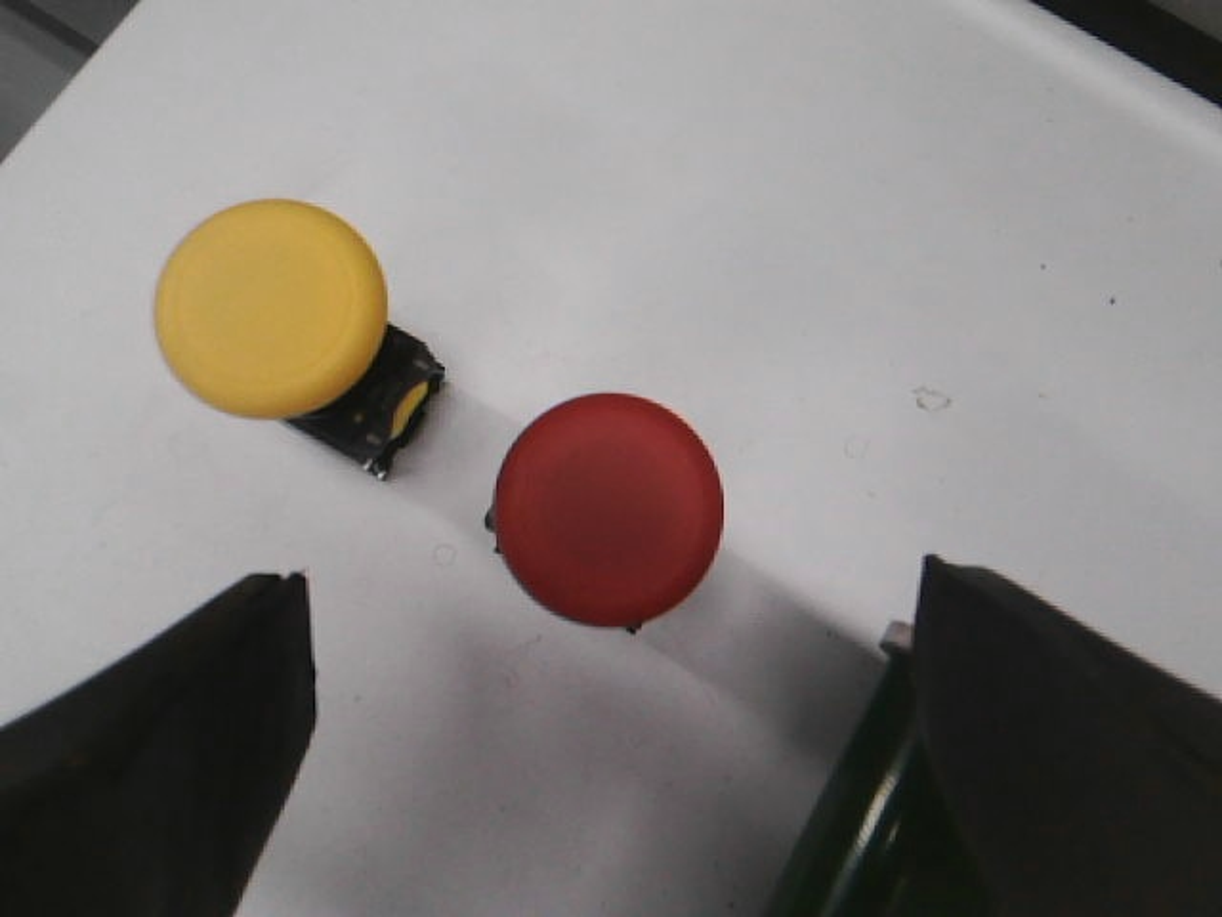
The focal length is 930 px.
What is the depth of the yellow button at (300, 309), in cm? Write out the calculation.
True span: about 3.8 cm
Edge pixels: (155, 309), (386, 309)
Span in the image = 386 - 155 = 231 px
Depth = focal length * true span / span in the image = 930 * 3.8 / 231 = 15.3 cm
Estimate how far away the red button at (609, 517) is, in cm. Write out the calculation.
True span: about 3.9 cm
Edge pixels: (609, 394), (609, 625)
Span in the image = 625 - 394 = 231 px
Depth = focal length * true span / span in the image = 930 * 3.9 / 231 = 15.7 cm
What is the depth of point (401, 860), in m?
0.209
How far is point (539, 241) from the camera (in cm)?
24.3
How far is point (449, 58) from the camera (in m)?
0.254
